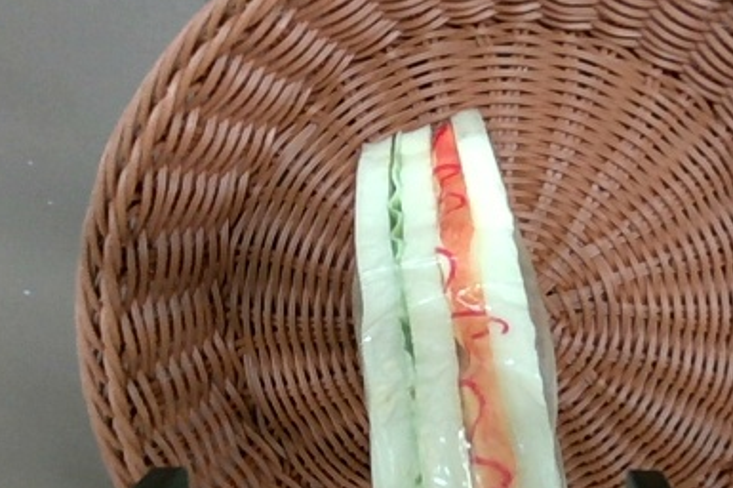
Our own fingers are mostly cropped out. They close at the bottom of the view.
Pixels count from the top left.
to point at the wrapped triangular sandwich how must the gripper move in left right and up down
right 0.3 inches; up 0.5 inches
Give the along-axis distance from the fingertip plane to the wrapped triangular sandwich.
1.5 inches
